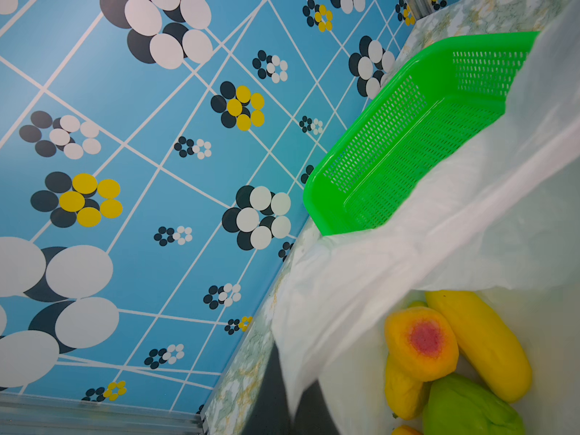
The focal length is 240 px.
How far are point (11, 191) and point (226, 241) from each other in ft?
1.16

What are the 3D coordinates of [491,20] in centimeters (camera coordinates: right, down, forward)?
(41.3, -38.0, 48.2)

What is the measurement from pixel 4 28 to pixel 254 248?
52.6 cm

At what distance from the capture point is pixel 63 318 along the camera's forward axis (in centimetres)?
43.7

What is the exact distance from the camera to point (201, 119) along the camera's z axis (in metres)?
0.48

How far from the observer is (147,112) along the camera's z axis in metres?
0.43

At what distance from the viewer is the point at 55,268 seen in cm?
41.6

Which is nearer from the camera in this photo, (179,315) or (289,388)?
(289,388)

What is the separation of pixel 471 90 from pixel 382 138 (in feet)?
0.53

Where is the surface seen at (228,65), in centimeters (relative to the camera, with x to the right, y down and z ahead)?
(-12.7, -29.3, 48.1)

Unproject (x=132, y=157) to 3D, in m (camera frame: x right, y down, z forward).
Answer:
(-0.287, -0.104, 0.436)

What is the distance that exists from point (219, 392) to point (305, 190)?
457mm

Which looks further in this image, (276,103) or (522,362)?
(276,103)

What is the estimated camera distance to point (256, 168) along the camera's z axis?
558 mm

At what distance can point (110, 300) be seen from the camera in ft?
1.53

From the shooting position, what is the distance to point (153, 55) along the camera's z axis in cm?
41.8

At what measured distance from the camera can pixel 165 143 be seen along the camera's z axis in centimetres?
45.8

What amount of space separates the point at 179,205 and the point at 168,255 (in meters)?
0.10

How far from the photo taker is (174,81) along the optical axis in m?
0.44

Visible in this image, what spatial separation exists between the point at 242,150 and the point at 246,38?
8.41 inches

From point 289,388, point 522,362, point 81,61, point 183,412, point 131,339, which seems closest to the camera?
point 289,388

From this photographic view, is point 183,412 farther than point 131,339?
Yes

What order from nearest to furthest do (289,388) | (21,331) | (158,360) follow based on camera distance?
(289,388) → (21,331) → (158,360)
